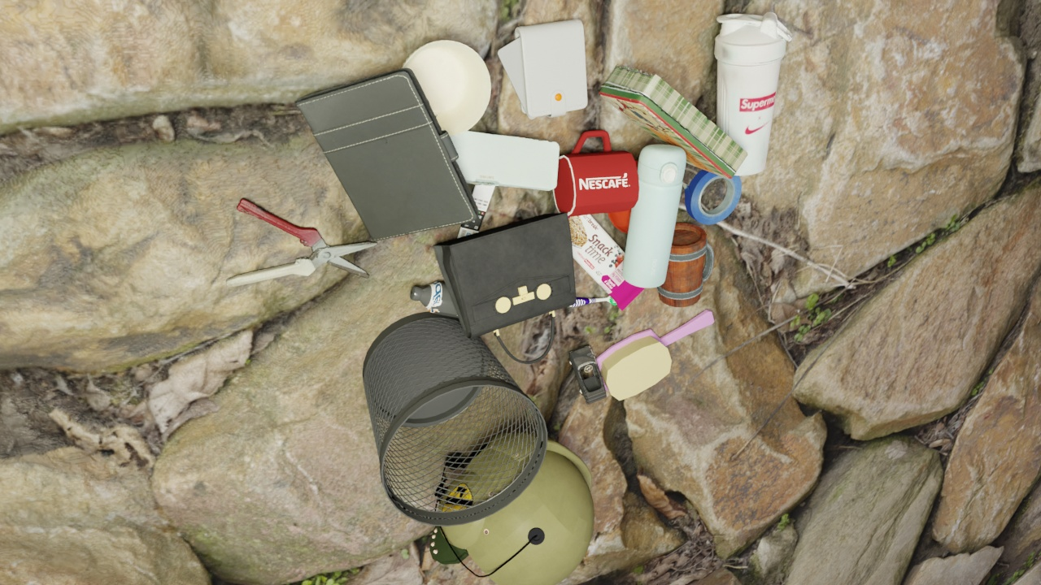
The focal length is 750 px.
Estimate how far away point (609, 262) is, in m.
1.126
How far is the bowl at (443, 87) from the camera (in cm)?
91.9
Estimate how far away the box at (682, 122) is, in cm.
102.8
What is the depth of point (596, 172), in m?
1.003
